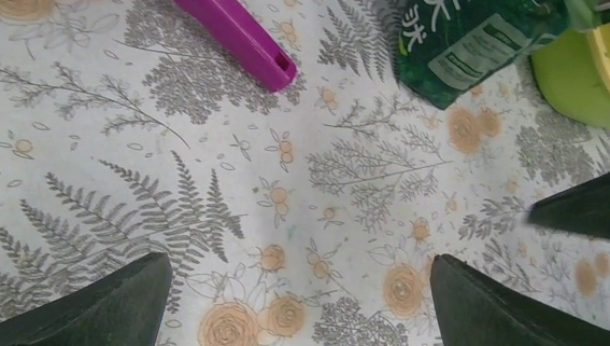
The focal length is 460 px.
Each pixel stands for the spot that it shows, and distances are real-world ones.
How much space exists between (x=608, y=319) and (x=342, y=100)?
0.391 metres

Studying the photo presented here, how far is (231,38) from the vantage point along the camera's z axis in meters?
0.307

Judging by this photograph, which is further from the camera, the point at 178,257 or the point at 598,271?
the point at 598,271

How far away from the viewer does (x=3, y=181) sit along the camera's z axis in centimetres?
24.4

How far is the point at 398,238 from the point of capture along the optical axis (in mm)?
369

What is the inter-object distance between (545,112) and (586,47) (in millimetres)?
90

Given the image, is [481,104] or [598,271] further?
[598,271]

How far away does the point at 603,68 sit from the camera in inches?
17.09

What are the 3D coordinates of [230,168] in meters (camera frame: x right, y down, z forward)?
(-0.050, -0.002, 0.311)

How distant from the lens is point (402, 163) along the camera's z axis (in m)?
0.391

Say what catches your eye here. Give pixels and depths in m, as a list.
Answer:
- floral table (221,114): 0.317 m

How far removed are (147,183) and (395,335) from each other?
0.694 feet

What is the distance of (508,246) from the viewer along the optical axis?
435 mm

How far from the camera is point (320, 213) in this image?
0.338 metres

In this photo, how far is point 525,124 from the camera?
49.5 cm

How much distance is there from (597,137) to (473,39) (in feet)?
1.051

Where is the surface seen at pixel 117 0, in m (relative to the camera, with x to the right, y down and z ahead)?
(-0.119, -0.109, 0.301)

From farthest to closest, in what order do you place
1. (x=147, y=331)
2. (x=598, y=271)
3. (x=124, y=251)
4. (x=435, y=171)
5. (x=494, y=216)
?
(x=598, y=271) > (x=494, y=216) > (x=435, y=171) > (x=124, y=251) > (x=147, y=331)
